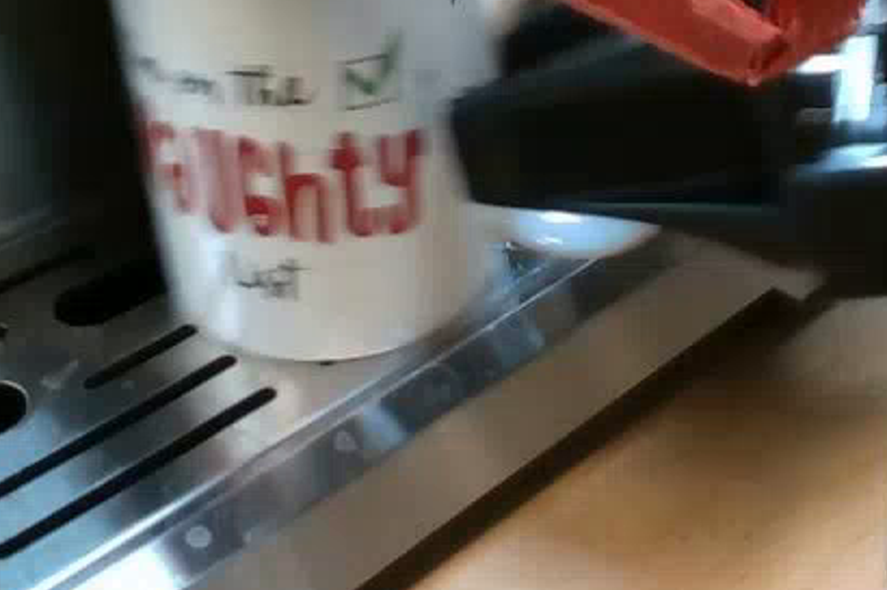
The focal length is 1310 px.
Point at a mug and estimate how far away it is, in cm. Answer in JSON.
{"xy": [290, 63], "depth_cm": 25.3}
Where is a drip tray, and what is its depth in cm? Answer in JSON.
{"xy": [176, 485], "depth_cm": 26.8}
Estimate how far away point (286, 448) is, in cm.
27.6
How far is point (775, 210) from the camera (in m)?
0.206
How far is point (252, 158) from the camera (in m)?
0.267
